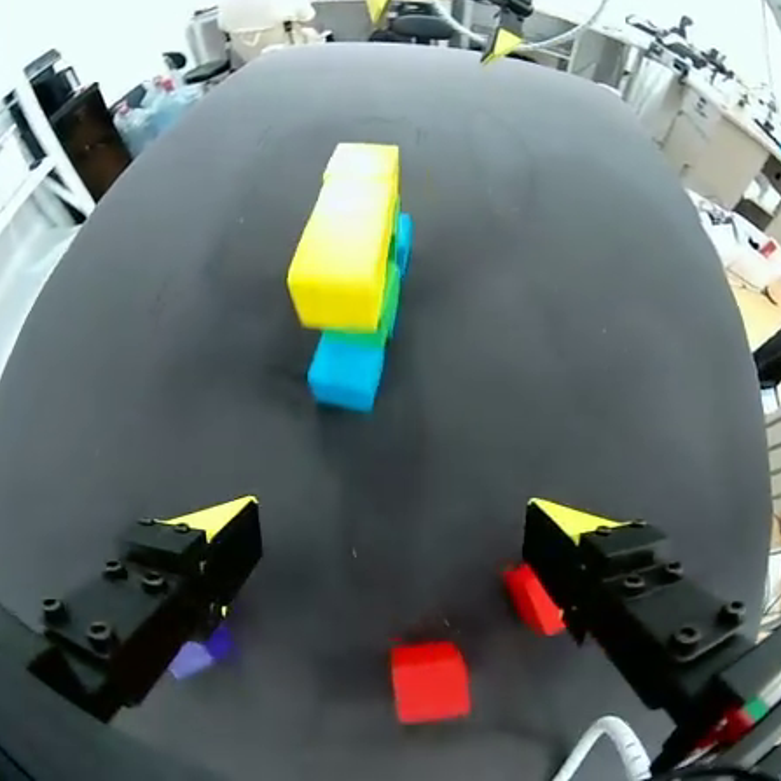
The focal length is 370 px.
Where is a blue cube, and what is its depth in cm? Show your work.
Position in the image: (345, 374)
Edge pixels: (312, 363), (379, 380)
Apparent span = √((379 − 312)² + (380 − 363)²) = 69 px
Actual span ≈ 3.3 cm
Distance = focal length × actual span / apparent span = 370 × 3.3 / 69 = 17.7 cm
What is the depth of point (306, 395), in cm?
19.8
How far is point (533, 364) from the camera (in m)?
0.21
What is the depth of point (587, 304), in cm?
22.9
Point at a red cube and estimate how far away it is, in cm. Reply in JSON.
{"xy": [430, 671], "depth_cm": 11.4}
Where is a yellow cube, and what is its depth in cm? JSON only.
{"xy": [336, 269], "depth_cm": 12.1}
